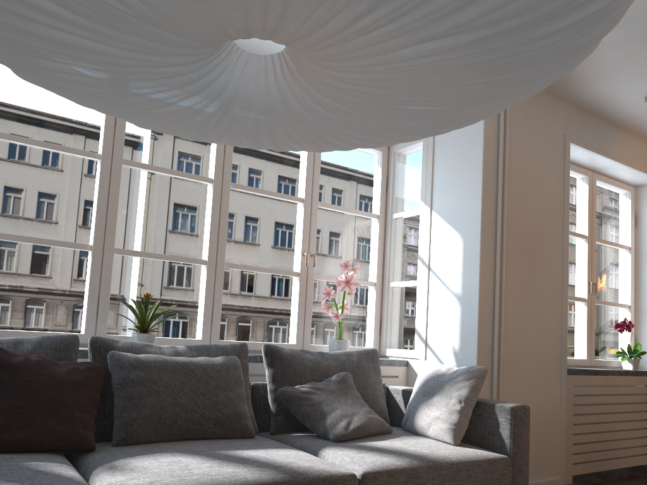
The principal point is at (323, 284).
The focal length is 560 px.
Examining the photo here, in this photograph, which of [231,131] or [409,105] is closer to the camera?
[409,105]

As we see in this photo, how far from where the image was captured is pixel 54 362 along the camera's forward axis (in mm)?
2379

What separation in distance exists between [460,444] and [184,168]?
53453 mm

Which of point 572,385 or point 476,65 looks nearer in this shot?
point 476,65

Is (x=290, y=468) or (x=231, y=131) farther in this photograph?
(x=290, y=468)

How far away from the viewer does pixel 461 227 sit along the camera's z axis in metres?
3.72

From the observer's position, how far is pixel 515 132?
12.6ft

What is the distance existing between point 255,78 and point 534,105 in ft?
10.8

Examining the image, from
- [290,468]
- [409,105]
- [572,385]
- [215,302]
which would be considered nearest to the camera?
[409,105]

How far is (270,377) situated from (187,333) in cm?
5066

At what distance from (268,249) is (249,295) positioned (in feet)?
15.8

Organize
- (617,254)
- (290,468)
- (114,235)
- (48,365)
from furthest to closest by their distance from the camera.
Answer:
(617,254), (114,235), (48,365), (290,468)

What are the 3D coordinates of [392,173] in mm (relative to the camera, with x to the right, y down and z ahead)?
(541, -870, 4370)

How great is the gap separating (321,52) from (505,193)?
293cm

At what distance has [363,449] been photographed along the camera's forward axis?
2573 millimetres

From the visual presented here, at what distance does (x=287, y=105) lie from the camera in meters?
1.29

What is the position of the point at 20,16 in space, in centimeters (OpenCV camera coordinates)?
(-53, -47, 98)

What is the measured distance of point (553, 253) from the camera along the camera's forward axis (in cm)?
401

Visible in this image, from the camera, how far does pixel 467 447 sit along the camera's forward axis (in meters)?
2.82

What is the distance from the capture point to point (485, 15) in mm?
905

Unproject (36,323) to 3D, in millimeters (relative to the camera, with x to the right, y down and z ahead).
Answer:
(-26591, 3569, 51738)

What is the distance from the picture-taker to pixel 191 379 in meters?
2.62

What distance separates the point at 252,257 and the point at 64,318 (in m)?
18.4
